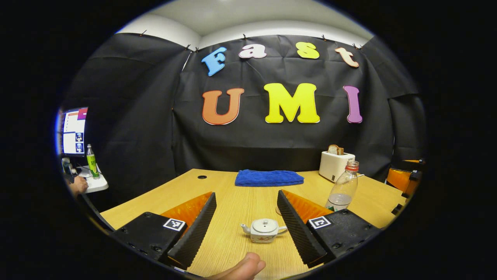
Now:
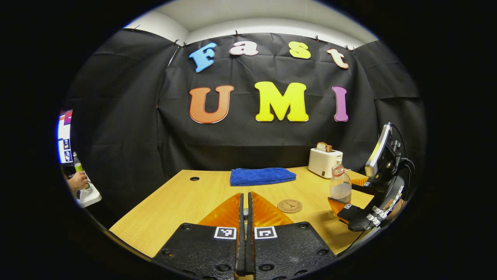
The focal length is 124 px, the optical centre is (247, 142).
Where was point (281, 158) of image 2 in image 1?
[291, 161]
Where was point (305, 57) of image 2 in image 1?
[313, 57]
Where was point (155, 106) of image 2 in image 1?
[171, 108]
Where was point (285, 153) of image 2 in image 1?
[295, 155]
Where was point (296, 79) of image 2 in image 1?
[305, 79]
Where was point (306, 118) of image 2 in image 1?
[317, 119]
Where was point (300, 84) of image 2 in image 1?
[310, 84]
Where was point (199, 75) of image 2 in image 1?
[211, 78]
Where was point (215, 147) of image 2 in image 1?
[225, 148]
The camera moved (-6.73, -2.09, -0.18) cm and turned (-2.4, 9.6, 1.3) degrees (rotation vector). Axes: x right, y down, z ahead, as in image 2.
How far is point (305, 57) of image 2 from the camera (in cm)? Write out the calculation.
Match in image 1: (313, 57)
Lens distortion: too large to triangulate
Estimated depth ≈ 68.6 cm
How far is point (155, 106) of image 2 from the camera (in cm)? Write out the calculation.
Match in image 1: (171, 108)
Lens distortion: too large to triangulate
Estimated depth ≈ 67.6 cm
